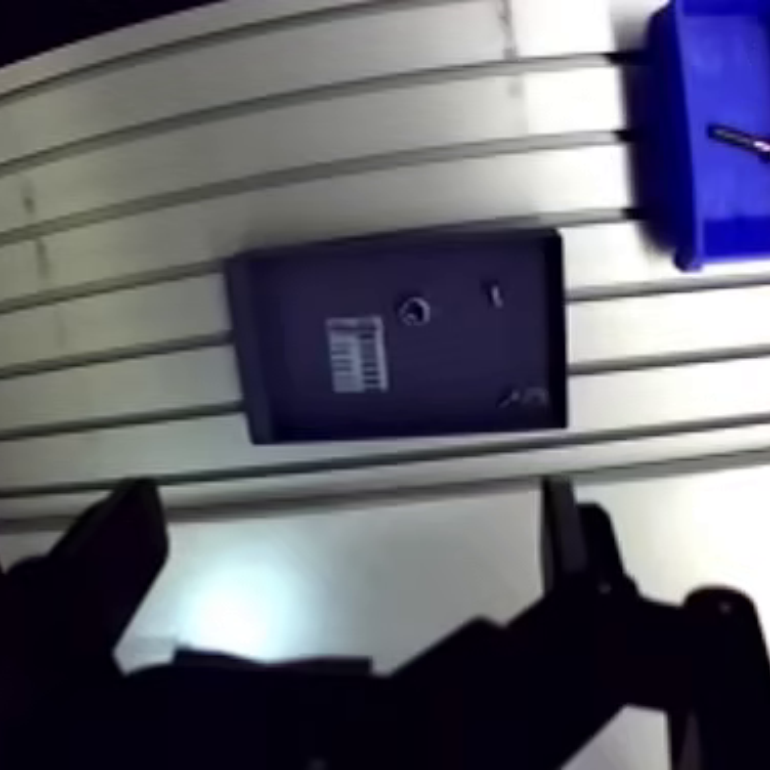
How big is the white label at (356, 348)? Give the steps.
Real span ≈ 4.9 cm
Opposite edges: (354, 318), (361, 391)
Span in the image = √((361 − 354)² + (391 − 318)²) = 73 px
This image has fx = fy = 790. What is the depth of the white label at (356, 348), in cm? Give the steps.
Distance = focal length × real span / span in the image = 790 × 4.9 / 73 = 53.0 cm
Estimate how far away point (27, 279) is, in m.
0.495
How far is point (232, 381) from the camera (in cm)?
52.3
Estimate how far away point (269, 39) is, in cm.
44.2
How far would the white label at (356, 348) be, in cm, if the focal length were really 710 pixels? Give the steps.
Distance = focal length × real span / span in the image = 710 × 4.9 / 73 = 47.7 cm
